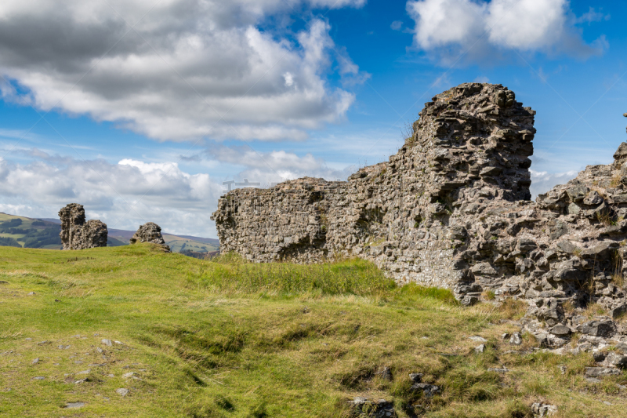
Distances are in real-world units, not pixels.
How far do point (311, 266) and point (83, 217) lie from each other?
2804 cm

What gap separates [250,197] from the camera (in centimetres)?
2347

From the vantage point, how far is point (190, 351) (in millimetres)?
6969

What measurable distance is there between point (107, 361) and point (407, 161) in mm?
10908

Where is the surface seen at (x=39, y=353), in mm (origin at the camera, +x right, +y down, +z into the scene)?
(-3624, 1908, 5582)

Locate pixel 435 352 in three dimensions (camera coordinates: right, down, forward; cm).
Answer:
(223, 263, 773)

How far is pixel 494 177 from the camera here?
1162 cm

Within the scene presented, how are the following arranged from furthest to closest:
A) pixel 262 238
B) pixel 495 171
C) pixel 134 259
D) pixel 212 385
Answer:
pixel 262 238
pixel 134 259
pixel 495 171
pixel 212 385

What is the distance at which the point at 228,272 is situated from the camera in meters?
14.1

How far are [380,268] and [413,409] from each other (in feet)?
27.4

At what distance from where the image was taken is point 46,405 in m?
4.34

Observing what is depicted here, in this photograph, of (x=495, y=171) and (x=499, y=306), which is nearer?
(x=499, y=306)

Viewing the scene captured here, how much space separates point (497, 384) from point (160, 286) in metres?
9.23

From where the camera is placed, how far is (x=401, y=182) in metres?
14.5

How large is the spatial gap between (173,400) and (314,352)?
3074 mm

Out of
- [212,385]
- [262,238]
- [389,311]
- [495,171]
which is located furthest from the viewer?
[262,238]

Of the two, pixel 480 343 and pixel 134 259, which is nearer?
pixel 480 343

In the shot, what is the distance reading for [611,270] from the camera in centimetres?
808

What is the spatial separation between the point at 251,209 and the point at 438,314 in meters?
15.3

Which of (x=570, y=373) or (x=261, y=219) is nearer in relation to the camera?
(x=570, y=373)

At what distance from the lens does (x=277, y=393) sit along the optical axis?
6328 mm

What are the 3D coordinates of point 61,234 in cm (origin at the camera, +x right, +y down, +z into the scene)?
(-2288, 235, 3831)

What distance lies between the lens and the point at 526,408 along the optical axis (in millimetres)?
6266
